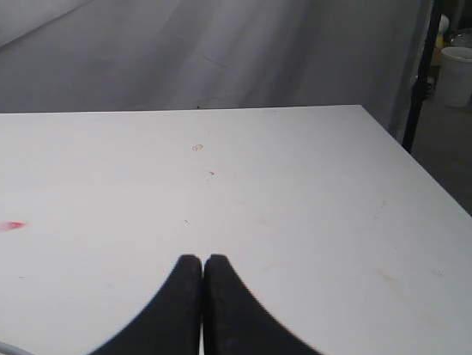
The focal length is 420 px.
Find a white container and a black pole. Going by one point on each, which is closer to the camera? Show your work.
White container: pixel (456, 76), depth ~ 249.7 cm
Black pole: pixel (422, 77), depth ~ 91.0 cm
Comparison: 91.0 < 249.7
Closer: black pole
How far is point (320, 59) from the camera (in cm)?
95.0
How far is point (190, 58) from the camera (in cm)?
92.9
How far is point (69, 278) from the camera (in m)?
0.366
